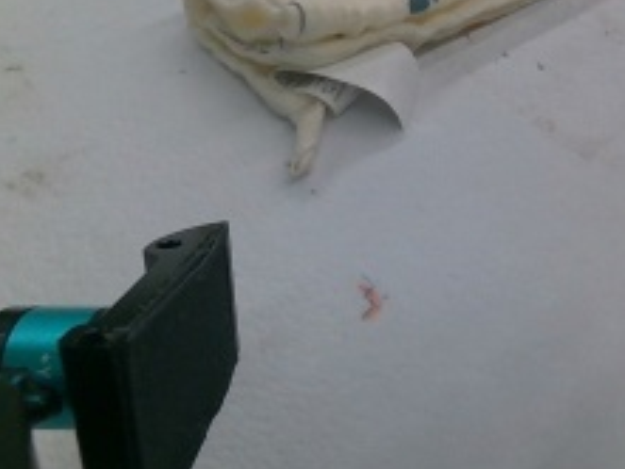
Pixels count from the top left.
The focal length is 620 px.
**Question:** What's the depth to the point at x=603, y=447?
A: 138 millimetres B: 69 millimetres C: 278 millimetres
**Answer:** A

**Question:** What's the distance from my viewpoint to the point at x=74, y=292?
A: 275 millimetres B: 169 millimetres
**Answer:** B

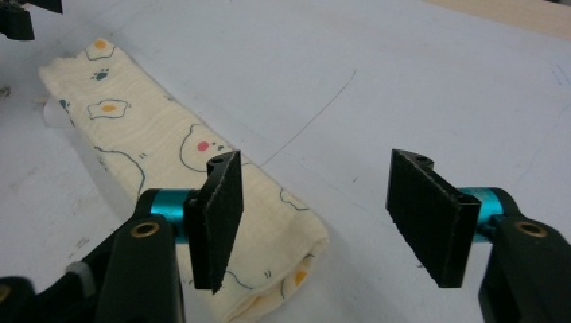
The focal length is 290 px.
**Question:** What's the depth to the folded cream printed cloth at x=169, y=167?
A: 106 millimetres B: 188 millimetres
**Answer:** B

**Question:** What's the distance from my viewpoint to the point at x=35, y=102?
A: 289 millimetres B: 546 millimetres
**Answer:** A

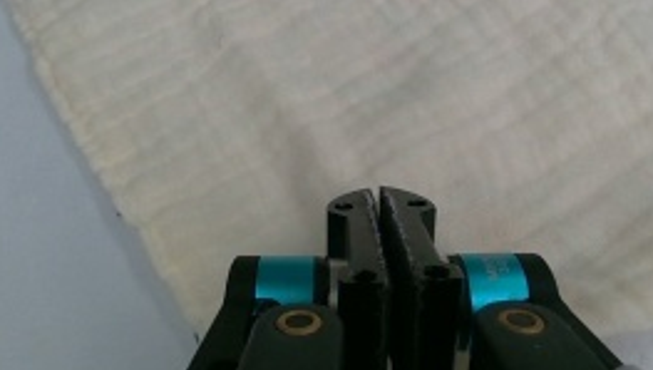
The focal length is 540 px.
**Question:** What's the depth to the cloth at x=540, y=80?
A: 396 millimetres B: 75 millimetres C: 130 millimetres D: 227 millimetres
**Answer:** C

**Question:** What's the distance from my viewpoint to the point at x=512, y=70?
A: 132 millimetres B: 67 millimetres C: 34 millimetres D: 17 millimetres
**Answer:** A

